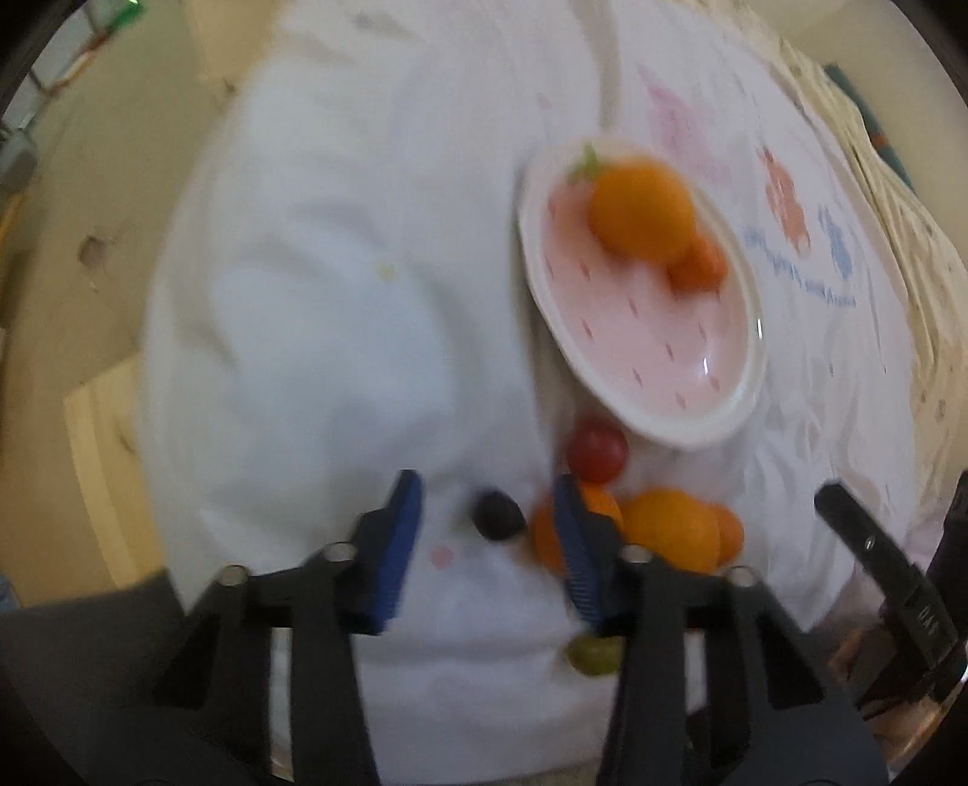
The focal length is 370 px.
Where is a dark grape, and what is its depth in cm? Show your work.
Position in the image: (498, 516)
Edges: (475, 526), (517, 505)
Apparent size = √((517 − 475)² + (526 − 505)²) = 47 px
Physical size ≈ 2.0 cm
Distance = focal length × physical size / apparent size = 370 × 2.0 / 47 = 15.7 cm
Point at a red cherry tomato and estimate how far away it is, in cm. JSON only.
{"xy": [596, 451], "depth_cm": 16.7}
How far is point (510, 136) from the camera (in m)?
0.176
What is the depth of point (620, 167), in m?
0.165
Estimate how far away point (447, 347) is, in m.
0.154
